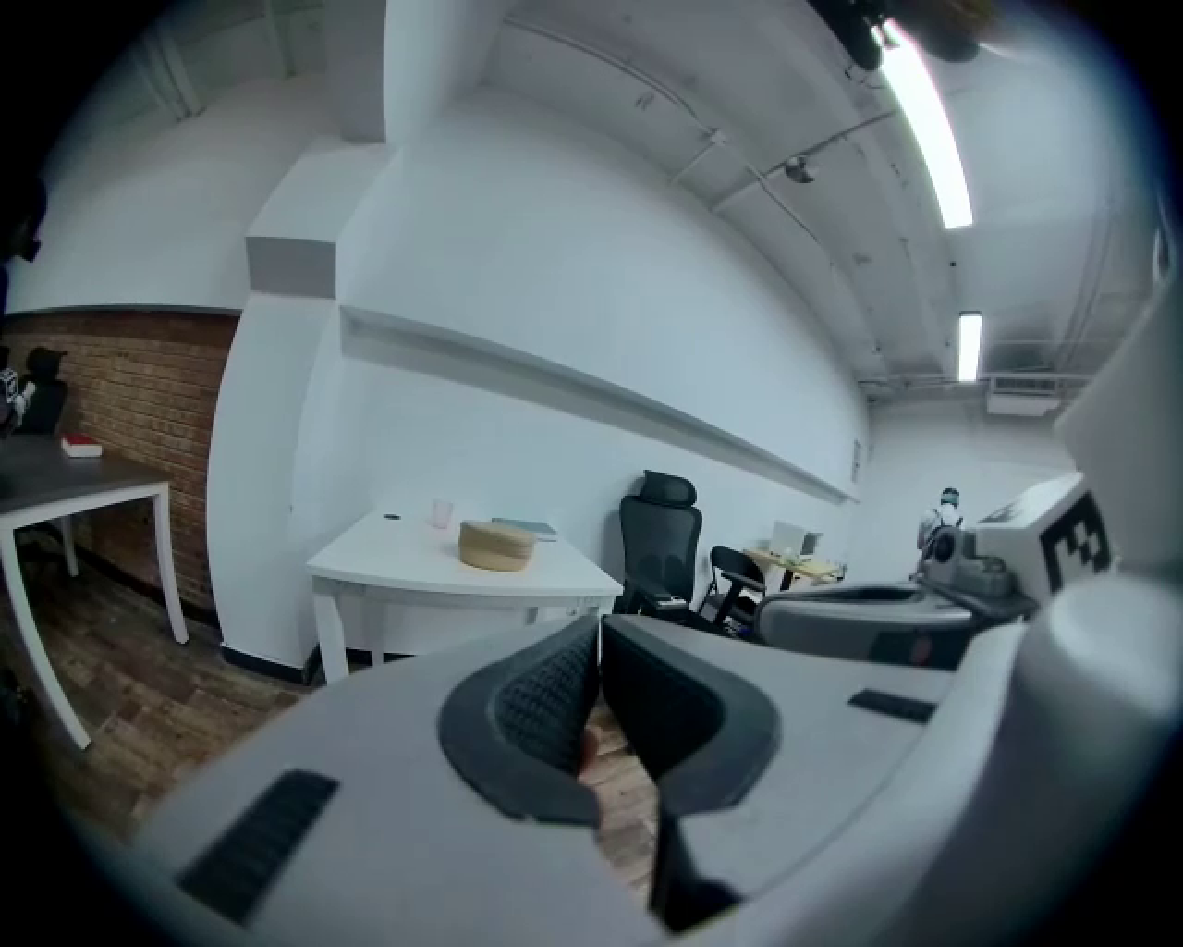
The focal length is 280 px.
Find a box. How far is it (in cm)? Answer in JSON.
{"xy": [496, 544], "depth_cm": 70.5}
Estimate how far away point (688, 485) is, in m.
1.508
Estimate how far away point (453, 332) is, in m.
0.908
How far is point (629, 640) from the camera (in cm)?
9.0
